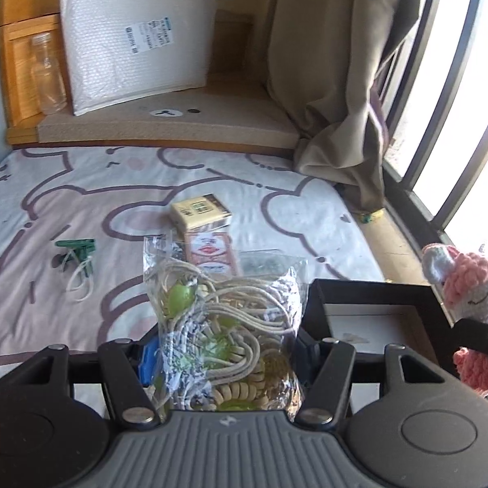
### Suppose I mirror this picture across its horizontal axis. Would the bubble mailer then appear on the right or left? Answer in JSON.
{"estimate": "left"}

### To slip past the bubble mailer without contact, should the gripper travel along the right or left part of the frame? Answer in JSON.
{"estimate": "right"}

